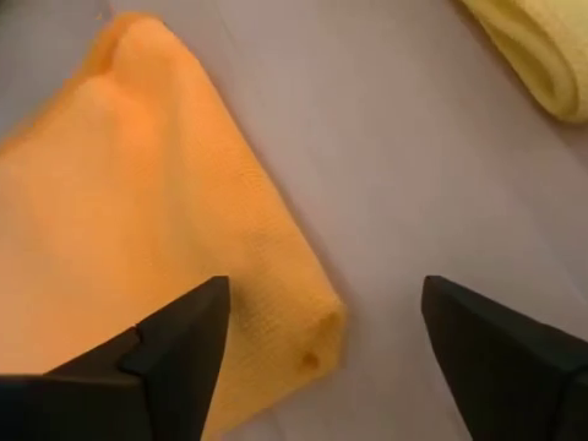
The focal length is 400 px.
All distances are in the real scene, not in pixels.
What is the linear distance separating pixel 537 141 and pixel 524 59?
2.3 cm

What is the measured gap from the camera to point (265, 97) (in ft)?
0.469

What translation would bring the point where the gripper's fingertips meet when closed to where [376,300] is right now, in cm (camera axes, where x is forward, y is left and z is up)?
(0.7, -1.3, -0.4)

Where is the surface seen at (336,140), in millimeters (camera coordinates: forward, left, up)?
(130, -14, 26)

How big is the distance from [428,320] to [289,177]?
62 mm

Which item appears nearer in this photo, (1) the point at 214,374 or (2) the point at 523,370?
(2) the point at 523,370

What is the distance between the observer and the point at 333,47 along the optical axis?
0.138m

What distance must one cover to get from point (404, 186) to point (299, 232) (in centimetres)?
3.5

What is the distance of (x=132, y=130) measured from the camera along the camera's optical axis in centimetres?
14.9

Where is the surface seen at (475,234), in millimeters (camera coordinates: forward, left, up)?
(111, -51, -4)

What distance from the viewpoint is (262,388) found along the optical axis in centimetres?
11.7

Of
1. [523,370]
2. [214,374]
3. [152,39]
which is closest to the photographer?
[523,370]

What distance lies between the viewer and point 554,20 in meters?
0.097

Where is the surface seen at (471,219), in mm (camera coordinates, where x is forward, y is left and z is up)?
(112, -50, 0)

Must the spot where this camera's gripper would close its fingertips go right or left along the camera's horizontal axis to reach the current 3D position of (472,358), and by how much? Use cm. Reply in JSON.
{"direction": "right", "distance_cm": 2.6}

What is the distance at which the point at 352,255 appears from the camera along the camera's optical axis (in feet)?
0.397

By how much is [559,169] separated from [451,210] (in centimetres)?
3.0

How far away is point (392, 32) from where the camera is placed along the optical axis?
5.18 inches

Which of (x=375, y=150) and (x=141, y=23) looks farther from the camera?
(x=141, y=23)

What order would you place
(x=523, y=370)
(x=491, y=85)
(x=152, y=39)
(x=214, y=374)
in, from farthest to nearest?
1. (x=152, y=39)
2. (x=491, y=85)
3. (x=214, y=374)
4. (x=523, y=370)

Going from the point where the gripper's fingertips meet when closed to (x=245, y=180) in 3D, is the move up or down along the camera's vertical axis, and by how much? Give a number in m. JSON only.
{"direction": "up", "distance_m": 0.032}

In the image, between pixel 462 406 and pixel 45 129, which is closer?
pixel 462 406

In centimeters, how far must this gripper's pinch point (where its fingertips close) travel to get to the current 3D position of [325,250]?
1.8

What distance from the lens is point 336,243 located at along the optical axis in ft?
0.405

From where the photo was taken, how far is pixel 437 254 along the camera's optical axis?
4.45 inches

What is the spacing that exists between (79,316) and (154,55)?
0.098 metres

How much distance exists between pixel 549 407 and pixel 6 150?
0.681 ft
